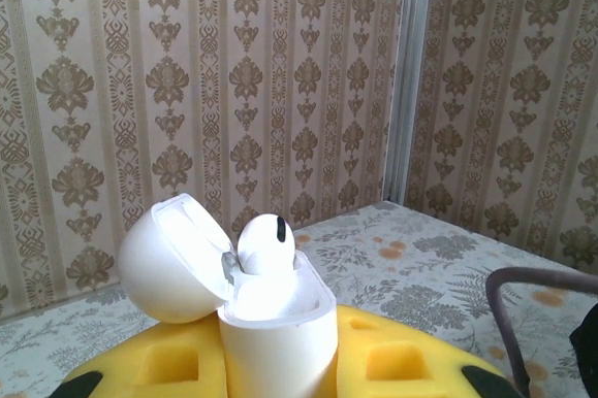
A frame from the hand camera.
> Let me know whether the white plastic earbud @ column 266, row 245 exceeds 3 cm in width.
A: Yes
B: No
B
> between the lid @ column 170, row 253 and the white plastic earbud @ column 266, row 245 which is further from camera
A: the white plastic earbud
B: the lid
A
